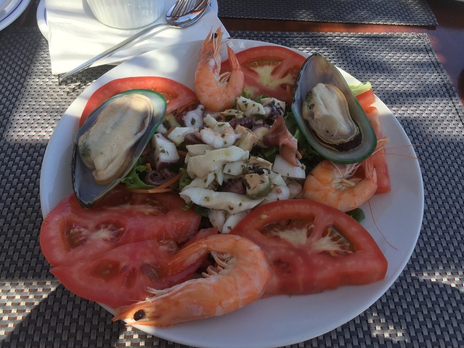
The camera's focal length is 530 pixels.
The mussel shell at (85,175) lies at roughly 38.1 centimeters from the camera.
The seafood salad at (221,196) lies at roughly 37.4 centimeters from the camera.
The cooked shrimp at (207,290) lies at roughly 32.1 centimeters from the camera.
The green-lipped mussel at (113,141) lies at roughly 38.6 centimeters from the camera.
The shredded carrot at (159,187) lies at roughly 38.8 centimeters from the camera.
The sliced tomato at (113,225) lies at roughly 36.9 centimeters from the camera.
